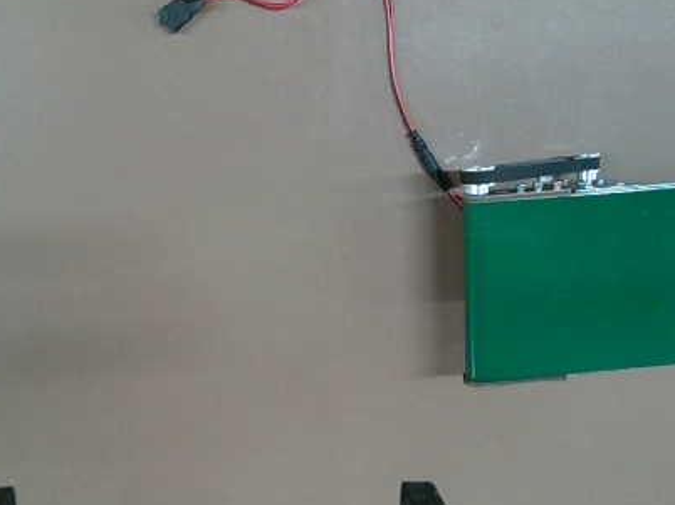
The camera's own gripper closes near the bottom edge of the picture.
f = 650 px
the black connector near (183, 7) lateral offset relative to the gripper: Left 1.8 in
jaw tips to the black connector near (183, 7) forward along the approach axis: 14.9 in
the black connector near (183, 7) vertical displacement from end effector boresight, wrist camera: Up 9.0 in
